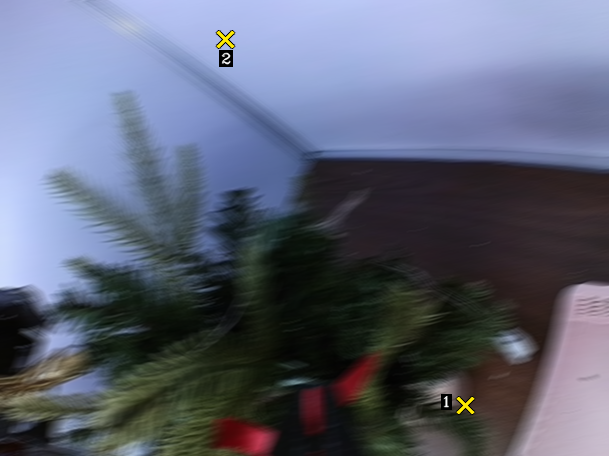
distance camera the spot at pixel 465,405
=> 12.3 inches.
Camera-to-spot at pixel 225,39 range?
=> 20.2 inches.
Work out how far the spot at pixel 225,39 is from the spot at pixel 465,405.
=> 26.9 inches.
